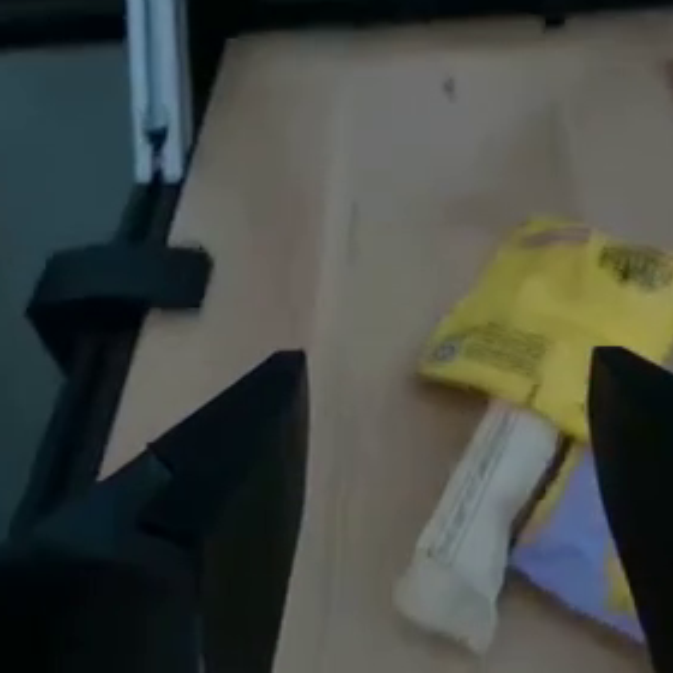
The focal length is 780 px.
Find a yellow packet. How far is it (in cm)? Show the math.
Location: (575, 292)
Endpoints: (477, 285), (666, 361)
Span in the image = sqrt((666 - 477)^2 + (361 - 285)^2) = 204 px
Physical span ≈ 5.8 cm
Distance from the camera = focal length * physical span / span in the image = 780 * 5.8 / 204 = 22.2 cm
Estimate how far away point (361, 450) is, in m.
0.216
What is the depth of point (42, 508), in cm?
21.1
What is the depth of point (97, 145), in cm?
33.2
